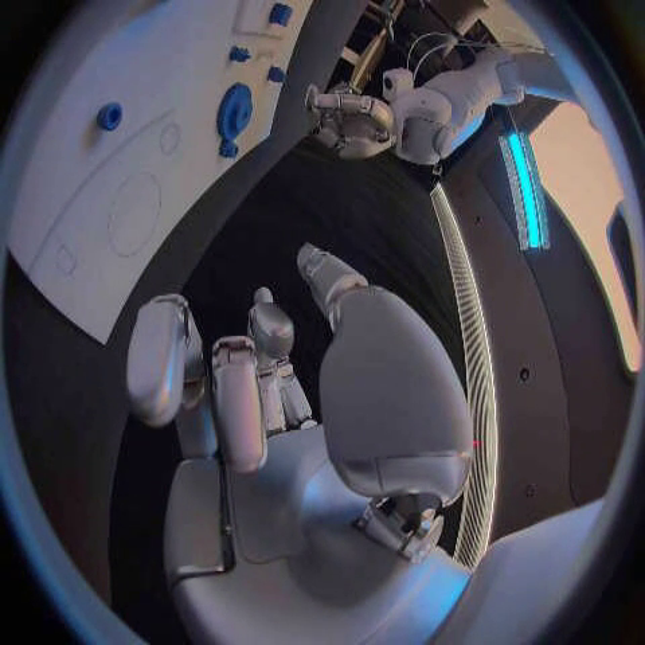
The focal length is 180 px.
> From the camera, how far is the surface at <442, 284> in feet?
about 4.9 feet
> Please tell me the depth of the surface at <453, 246> as seen from the camera. In feet, please.
about 5.9 feet
> What depth would a depth sensor at the camera report for the surface at <206, 157> in feet?
about 0.5 feet
> Along the viewing direction, how far away is the surface at <211, 179> in feet?
about 0.6 feet
> Distance of the surface at <172, 261> from camera < 0.3 feet?
no
> Using depth, how far is the surface at <445, 217> from the surface at <433, 195> in feet?
about 1.6 feet
> Is the camera more than 10 feet away from the surface at <445, 217>?
no
> What is the Euclidean distance between the surface at <172, 261> and the surface at <211, 179> in feet?
about 0.3 feet
